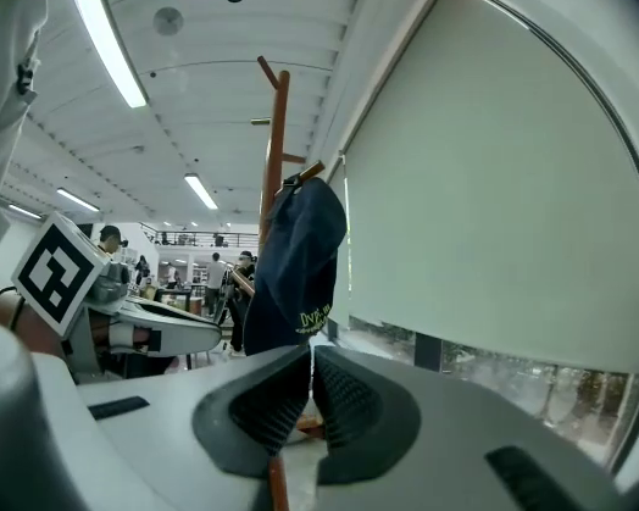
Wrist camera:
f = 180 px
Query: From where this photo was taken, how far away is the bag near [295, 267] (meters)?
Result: 0.191 meters or so.
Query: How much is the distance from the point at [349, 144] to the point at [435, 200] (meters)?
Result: 1.290 meters or so.
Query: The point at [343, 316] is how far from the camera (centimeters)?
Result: The point at [343, 316] sits about 178.5 centimeters away.
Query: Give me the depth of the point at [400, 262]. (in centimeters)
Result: Roughly 97.7 centimeters.
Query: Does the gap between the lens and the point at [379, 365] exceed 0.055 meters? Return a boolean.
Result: true
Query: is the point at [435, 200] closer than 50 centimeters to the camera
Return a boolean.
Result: false
